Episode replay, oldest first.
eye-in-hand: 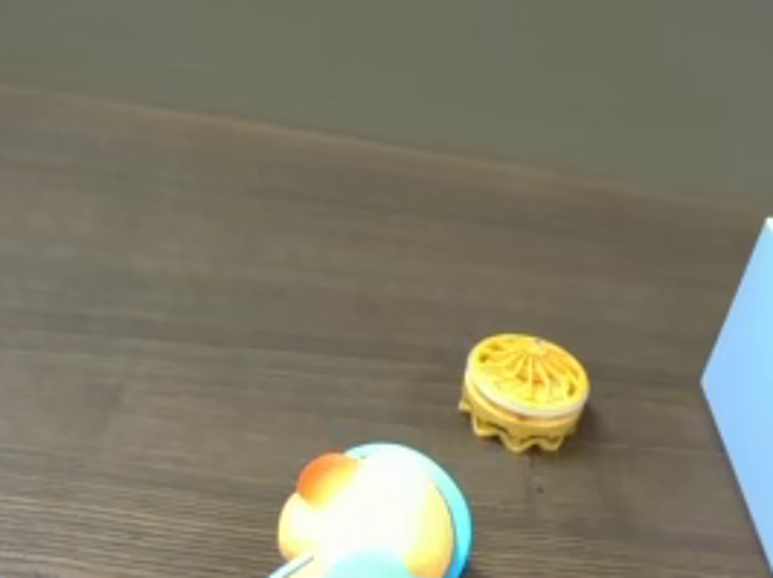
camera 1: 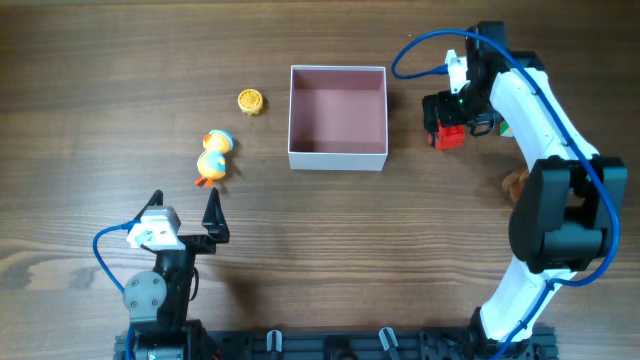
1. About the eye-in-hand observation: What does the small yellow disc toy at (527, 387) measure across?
Approximately 49 millimetres.
